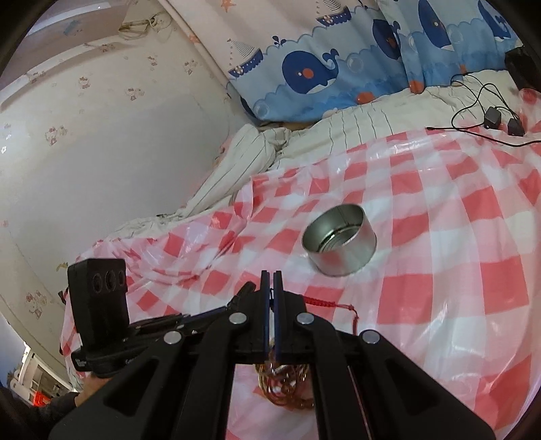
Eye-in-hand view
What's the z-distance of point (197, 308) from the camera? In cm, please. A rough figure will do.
About 36 centimetres from the camera.
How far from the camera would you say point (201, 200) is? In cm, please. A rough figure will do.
I'd say 72 centimetres.
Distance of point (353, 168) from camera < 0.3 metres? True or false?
false
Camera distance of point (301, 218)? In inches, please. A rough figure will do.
Close to 16 inches.
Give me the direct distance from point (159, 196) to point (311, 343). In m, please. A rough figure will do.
I get 1.08 metres.
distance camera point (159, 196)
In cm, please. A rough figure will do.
Maybe 95 centimetres.
